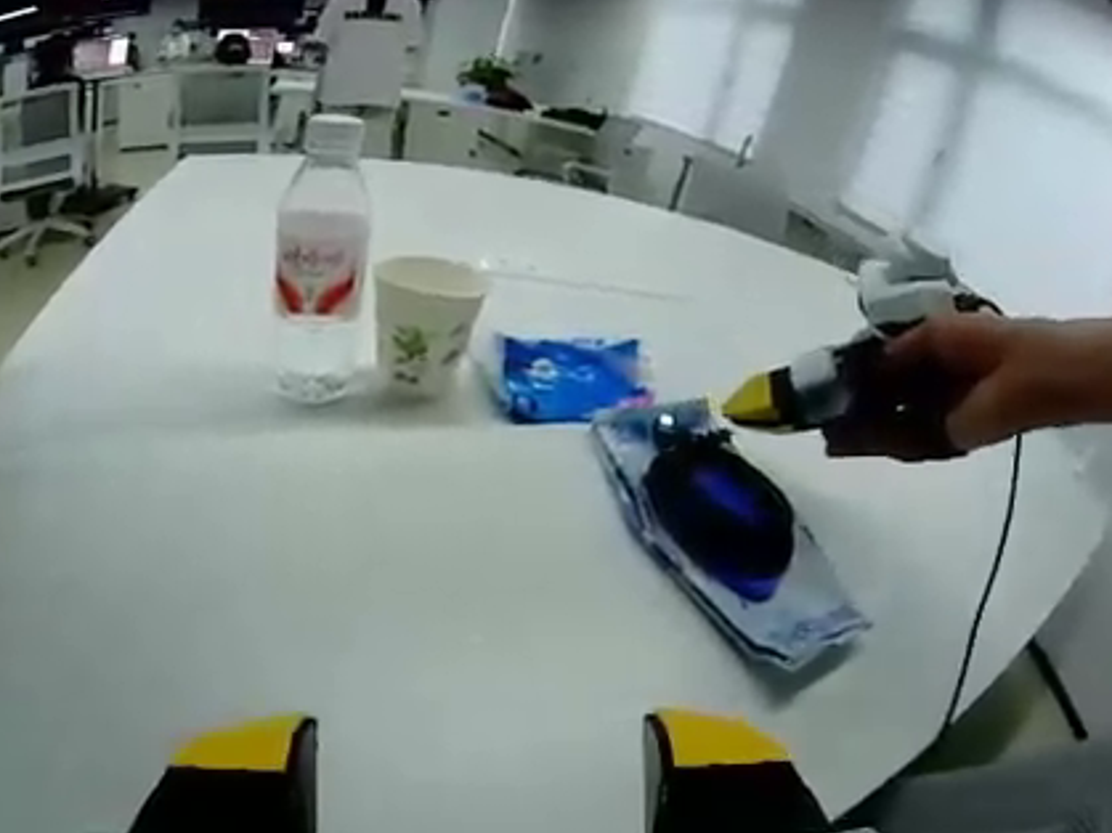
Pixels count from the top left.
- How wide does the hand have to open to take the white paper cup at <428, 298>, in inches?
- I'd put it at 2.3 inches.
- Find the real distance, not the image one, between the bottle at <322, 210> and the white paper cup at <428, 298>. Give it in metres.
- Straight line: 0.082 metres.
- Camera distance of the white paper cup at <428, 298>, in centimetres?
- Close to 31.9 centimetres.
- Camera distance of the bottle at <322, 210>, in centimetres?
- 27.1 centimetres or so.
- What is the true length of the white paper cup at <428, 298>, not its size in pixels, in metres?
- That's around 0.093 metres.
